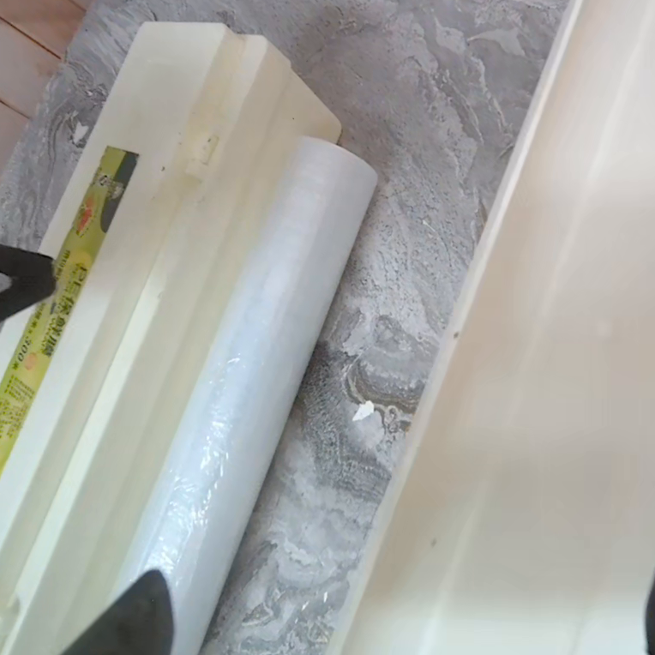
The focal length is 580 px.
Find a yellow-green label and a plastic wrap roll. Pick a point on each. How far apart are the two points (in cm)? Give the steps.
Yellow-green label: pixel (83, 241), depth ~ 28.7 cm
Plastic wrap roll: pixel (232, 423), depth ~ 26.8 cm
Gap in the image plane ~ 11.3 cm
Depth gap = 28.7 - 26.8 = 1.9 cm
Straight-line distance = sqrt(gap in the image plane**2 + depth gap**2) = sqrt(11.3**2 + 1.9**2) = 11.5 cm
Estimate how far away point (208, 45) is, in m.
0.283
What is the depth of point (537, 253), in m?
0.163
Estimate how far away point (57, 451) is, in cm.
25.7
